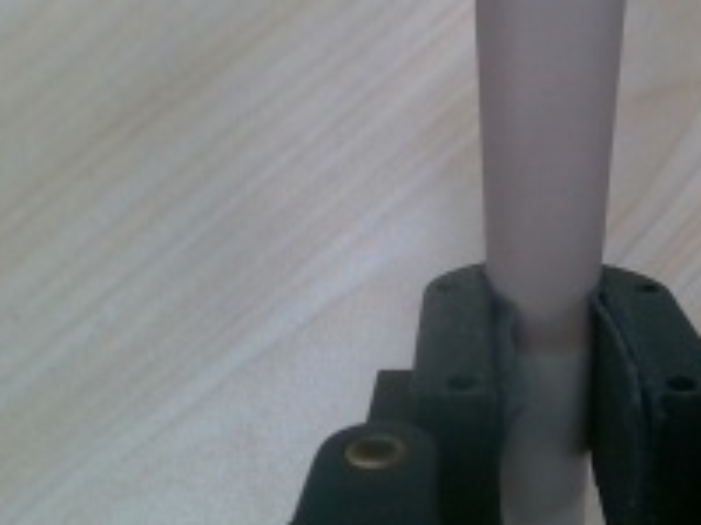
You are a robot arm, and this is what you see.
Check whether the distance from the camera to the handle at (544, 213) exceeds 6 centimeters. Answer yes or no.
yes

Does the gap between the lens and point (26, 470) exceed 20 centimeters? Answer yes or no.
no

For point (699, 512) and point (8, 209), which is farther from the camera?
point (8, 209)

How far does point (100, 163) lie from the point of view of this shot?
about 18.5 centimeters

